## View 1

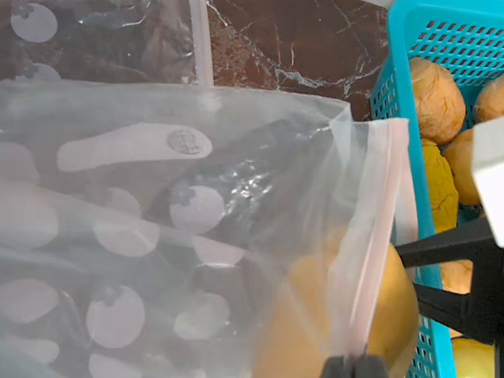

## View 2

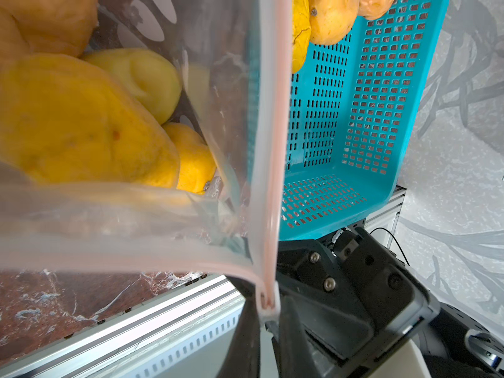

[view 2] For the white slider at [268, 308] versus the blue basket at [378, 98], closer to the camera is the white slider.
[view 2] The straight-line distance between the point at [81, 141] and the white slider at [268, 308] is 4.7 inches.
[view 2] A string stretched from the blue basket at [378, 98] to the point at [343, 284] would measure 12.2 inches.
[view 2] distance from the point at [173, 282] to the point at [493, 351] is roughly 13.2 inches
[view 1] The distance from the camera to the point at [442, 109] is 12.9 inches.
